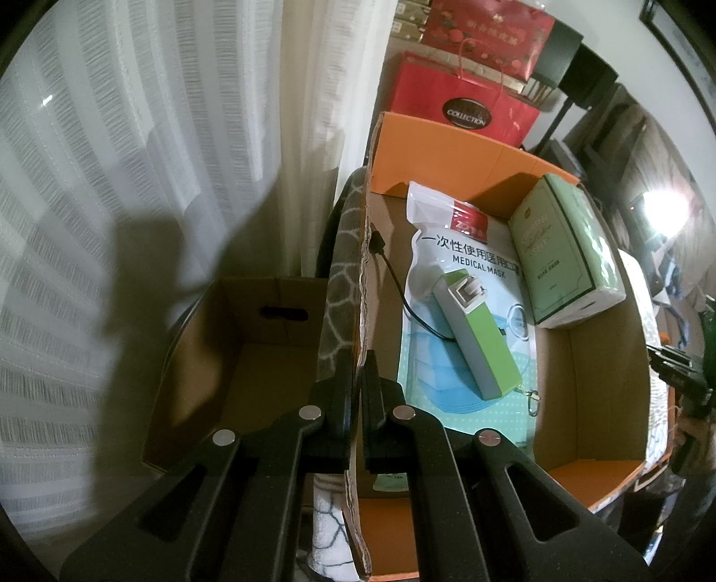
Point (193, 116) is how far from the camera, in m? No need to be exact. 0.18
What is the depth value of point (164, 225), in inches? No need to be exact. 9
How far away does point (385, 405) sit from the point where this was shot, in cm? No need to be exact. 9
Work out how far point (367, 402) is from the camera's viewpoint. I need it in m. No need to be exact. 0.09
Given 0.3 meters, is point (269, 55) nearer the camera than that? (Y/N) Y.
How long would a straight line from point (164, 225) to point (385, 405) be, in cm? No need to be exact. 28
